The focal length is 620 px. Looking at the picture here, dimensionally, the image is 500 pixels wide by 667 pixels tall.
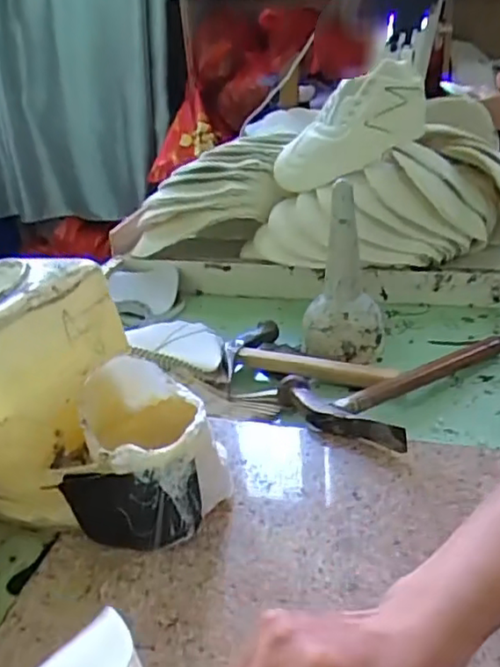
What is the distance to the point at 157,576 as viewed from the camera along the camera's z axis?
41.6 cm

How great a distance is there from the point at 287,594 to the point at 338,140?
539 millimetres

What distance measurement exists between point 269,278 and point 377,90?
0.26 metres

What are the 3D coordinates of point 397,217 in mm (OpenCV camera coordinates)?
(169, -133, 716)

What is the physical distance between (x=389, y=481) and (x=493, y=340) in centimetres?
25.3

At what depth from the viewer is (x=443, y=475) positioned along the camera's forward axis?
18.72 inches

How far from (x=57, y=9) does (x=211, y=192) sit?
139.9 centimetres

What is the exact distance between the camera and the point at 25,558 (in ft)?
1.53

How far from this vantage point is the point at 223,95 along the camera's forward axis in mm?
1863

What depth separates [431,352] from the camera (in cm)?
69.2

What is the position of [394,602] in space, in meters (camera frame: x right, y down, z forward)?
(0.068, 0.127, 0.291)

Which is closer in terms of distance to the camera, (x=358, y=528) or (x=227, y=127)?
(x=358, y=528)

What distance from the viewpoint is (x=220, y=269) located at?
819mm

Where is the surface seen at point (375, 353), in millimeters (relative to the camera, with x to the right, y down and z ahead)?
(134, 22, 664)

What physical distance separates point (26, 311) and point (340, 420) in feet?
0.86

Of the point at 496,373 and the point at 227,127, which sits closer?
the point at 496,373

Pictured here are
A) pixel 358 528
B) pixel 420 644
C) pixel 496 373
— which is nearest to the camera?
pixel 420 644

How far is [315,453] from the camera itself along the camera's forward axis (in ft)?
1.68

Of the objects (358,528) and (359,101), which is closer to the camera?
(358,528)

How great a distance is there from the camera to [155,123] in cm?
219.6

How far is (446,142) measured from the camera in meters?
0.78

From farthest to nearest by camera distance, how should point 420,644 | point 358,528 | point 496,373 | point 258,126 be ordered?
point 258,126
point 496,373
point 358,528
point 420,644

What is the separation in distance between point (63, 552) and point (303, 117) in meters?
1.21
